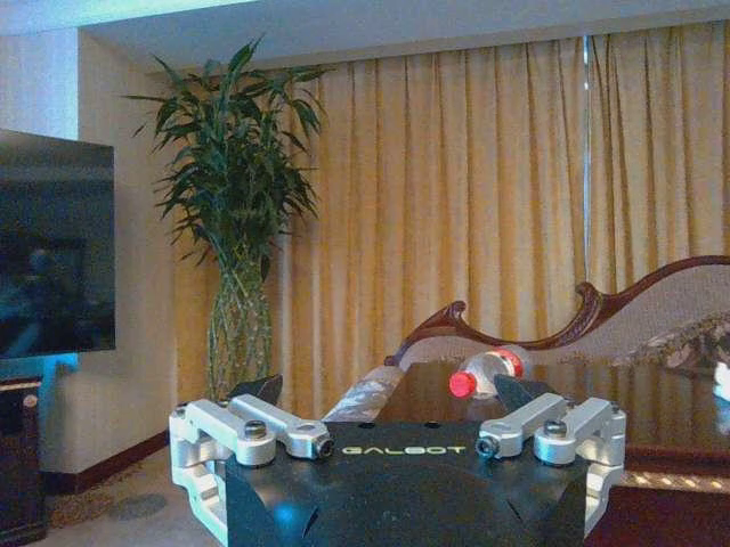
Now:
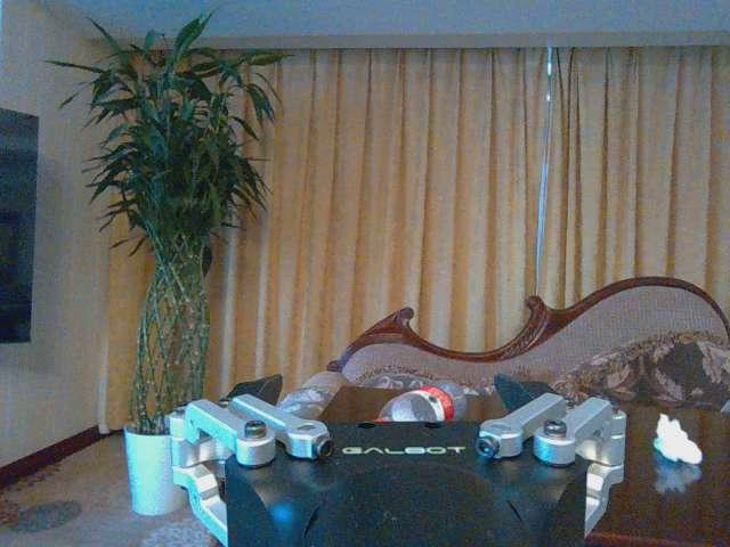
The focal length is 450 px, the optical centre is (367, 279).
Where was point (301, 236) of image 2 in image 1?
[350, 240]
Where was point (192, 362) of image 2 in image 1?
[257, 363]
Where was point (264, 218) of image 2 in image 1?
[314, 224]
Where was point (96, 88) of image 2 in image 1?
[159, 116]
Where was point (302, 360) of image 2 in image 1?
[358, 357]
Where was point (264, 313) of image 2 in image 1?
[318, 316]
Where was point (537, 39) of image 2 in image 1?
[571, 29]
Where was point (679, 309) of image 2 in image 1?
out of view
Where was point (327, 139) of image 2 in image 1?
[370, 145]
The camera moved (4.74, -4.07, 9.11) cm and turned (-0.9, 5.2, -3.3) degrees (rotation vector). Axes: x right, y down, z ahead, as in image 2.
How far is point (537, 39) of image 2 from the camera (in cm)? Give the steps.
Match in image 1: (571, 29)
Lens distortion: small
With the camera's turn undone = (571, 29) rotated by (0.9, -5.2, 3.3) degrees = (539, 40)
Parallax in x = 539 - 537 = 2 px, too small to triangulate
Depth ~ 235.3 cm
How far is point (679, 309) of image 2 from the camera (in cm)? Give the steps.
Match in image 1: out of view, so can't triangulate
Depth ~ 183.7 cm
